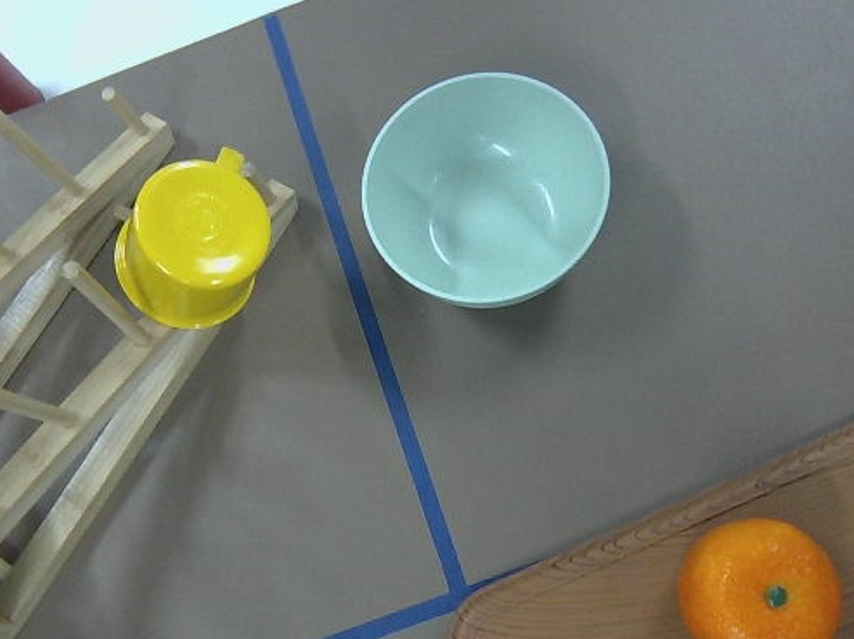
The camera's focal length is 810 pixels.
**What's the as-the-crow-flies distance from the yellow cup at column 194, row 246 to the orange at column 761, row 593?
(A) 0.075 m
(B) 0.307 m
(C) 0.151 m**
B

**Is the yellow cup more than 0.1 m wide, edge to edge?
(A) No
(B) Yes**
A

